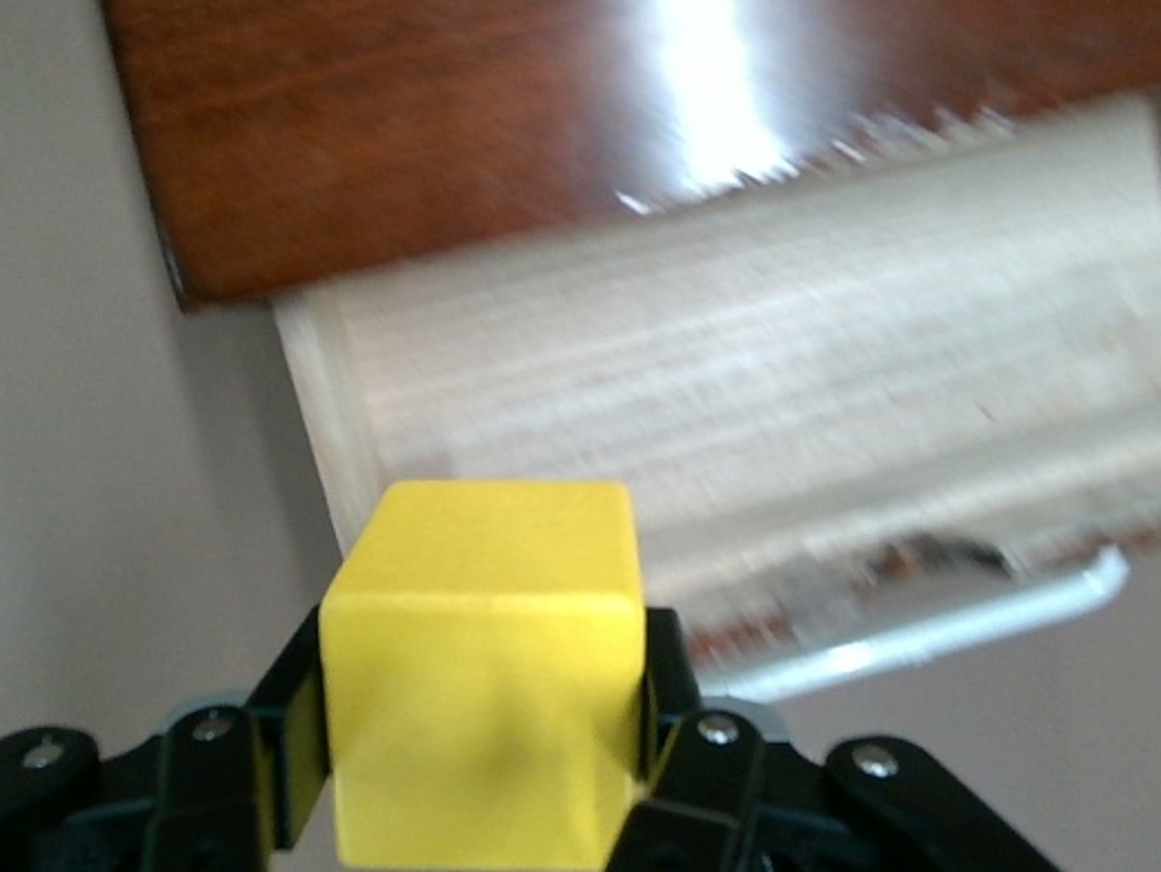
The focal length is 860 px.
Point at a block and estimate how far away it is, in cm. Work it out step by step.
Position in the image: (485, 661)
Edge pixels: (325, 675), (643, 675)
Span in the image = 643 - 325 = 318 px
True span ≈ 4.9 cm
Depth = focal length × true span / span in the image = 860 × 4.9 / 318 = 13.3 cm
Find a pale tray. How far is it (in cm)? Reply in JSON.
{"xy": [775, 394], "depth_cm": 30.0}
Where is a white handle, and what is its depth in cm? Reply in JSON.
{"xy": [950, 617], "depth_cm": 27.2}
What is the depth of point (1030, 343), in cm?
30.7
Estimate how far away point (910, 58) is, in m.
0.209
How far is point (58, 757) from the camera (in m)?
0.106
